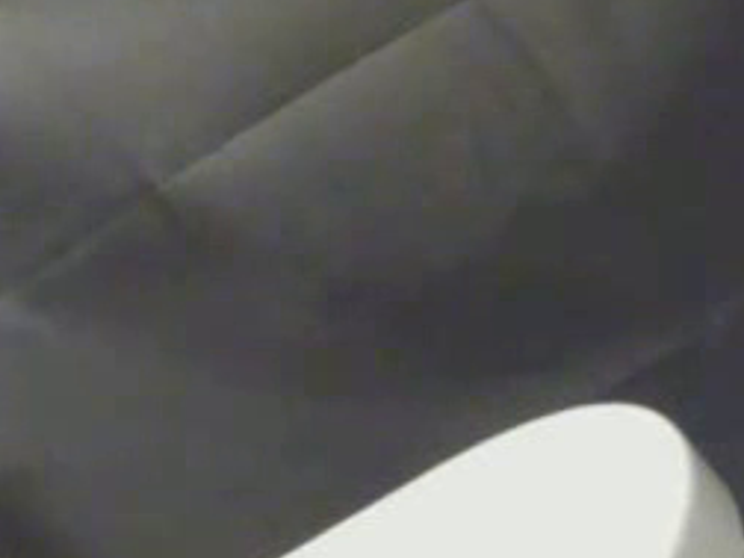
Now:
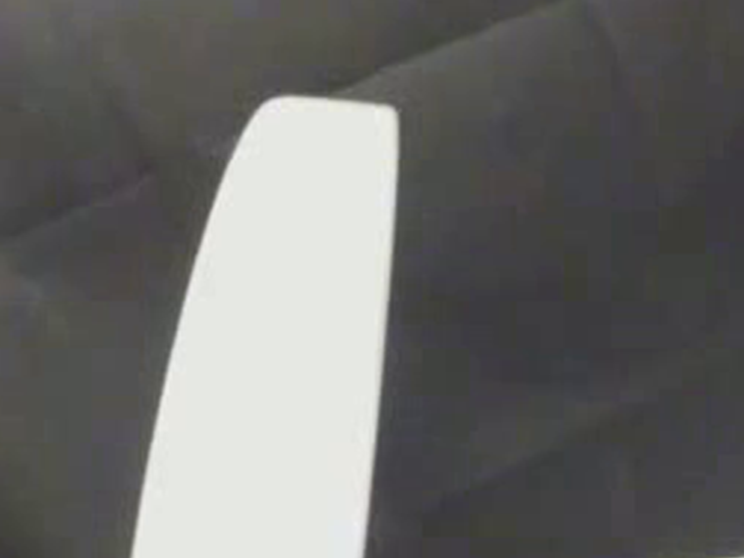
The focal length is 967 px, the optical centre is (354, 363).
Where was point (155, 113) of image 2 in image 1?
[117, 164]
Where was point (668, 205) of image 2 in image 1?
[621, 180]
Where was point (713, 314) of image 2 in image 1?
[699, 286]
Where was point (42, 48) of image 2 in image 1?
[25, 123]
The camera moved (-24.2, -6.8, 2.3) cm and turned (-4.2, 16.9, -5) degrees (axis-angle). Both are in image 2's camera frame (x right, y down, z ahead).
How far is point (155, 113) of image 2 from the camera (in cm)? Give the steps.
In image 1: (117, 164)
Lens distortion: too large to triangulate
Depth by eye: about 62.4 cm
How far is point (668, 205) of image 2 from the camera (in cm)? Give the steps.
In image 1: (621, 180)
Lens distortion: too large to triangulate
Depth by eye: about 72.8 cm
